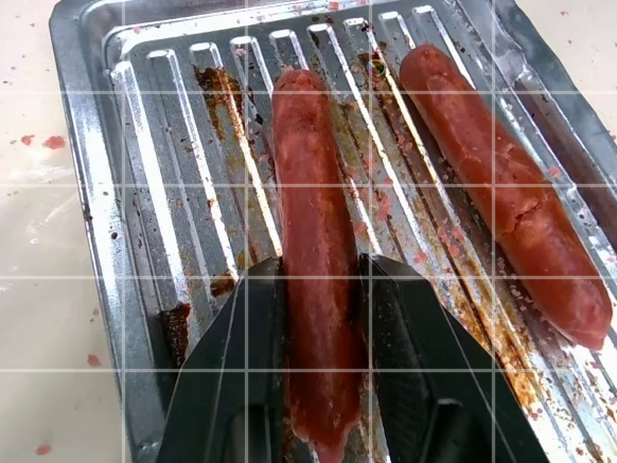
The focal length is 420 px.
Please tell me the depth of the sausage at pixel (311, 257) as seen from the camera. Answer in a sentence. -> Along the camera's viewing axis, the sausage at pixel (311, 257) is 9.0cm out.
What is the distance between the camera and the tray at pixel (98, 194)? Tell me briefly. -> The camera depth at the tray at pixel (98, 194) is 10.5cm.
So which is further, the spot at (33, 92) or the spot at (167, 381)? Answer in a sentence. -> Between the spot at (33, 92) and the spot at (167, 381), the more distant from the lens is the spot at (33, 92).
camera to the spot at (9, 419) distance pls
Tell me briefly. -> The depth of the spot at (9, 419) is 9.2cm.
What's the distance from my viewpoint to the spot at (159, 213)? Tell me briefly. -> The spot at (159, 213) sits 11.2cm from the camera.
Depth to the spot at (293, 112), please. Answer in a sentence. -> The estimated depth of the spot at (293, 112) from the camera is 11.3cm.
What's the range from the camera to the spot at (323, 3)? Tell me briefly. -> The depth of the spot at (323, 3) is 15.2cm.
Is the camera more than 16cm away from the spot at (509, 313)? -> no
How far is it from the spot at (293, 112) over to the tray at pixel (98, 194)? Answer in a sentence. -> The actual distance between the spot at (293, 112) and the tray at pixel (98, 194) is close to 5.5cm.
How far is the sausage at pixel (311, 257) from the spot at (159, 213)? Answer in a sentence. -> The straight-line distance between the sausage at pixel (311, 257) and the spot at (159, 213) is 4.7cm.
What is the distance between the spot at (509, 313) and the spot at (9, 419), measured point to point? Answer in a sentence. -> The distance of the spot at (509, 313) from the spot at (9, 419) is about 12.9cm.
